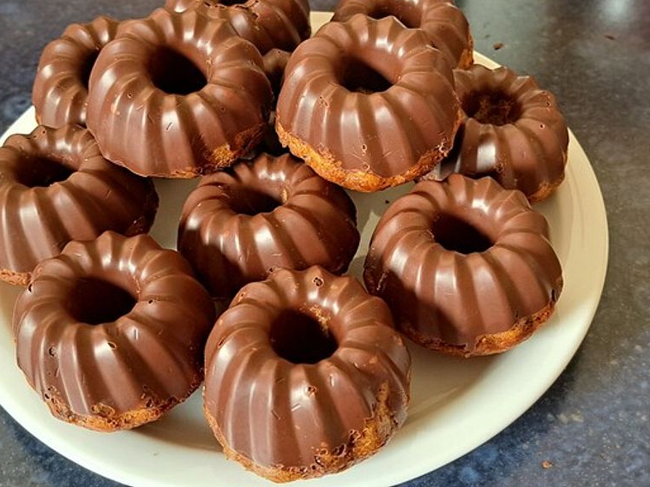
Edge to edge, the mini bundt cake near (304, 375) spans 75 mm.
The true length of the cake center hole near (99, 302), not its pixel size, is 26 mm.
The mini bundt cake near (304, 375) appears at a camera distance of 458 mm.
